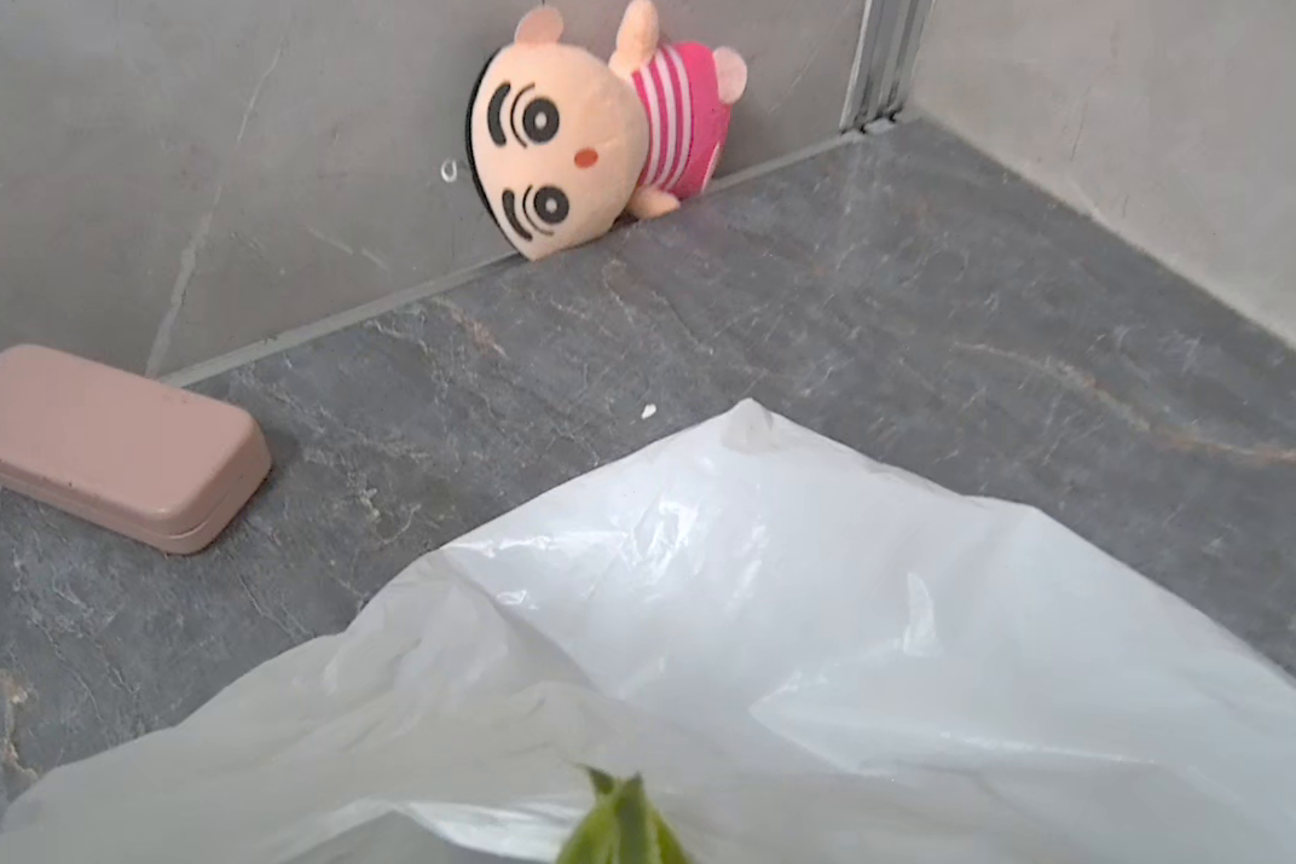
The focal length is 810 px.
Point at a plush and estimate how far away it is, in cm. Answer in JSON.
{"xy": [596, 140], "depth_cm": 48.0}
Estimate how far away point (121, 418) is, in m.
0.400
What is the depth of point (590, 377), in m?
0.451
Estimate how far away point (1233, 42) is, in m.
0.438
